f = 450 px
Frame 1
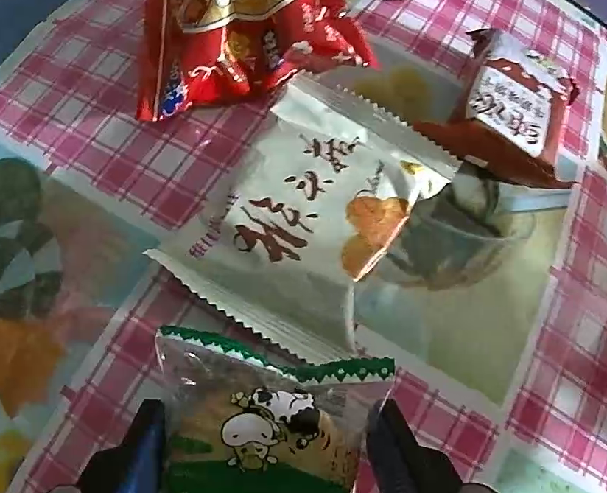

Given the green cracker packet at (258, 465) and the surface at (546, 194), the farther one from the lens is the surface at (546, 194).
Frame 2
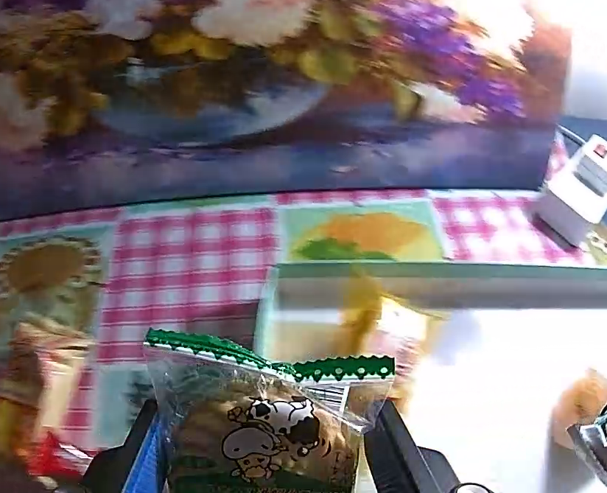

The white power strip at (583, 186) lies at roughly 0.323 m from the camera.
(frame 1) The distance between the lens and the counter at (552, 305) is 0.148 m.
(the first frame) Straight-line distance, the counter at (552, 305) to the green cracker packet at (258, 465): 0.119 m.
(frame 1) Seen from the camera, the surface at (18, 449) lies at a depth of 0.112 m.
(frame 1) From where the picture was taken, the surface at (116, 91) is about 0.165 m away.
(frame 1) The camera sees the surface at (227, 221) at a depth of 0.127 m.
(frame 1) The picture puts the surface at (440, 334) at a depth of 0.140 m.
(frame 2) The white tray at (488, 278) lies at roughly 0.281 m from the camera.
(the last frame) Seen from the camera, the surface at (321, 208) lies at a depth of 0.343 m.
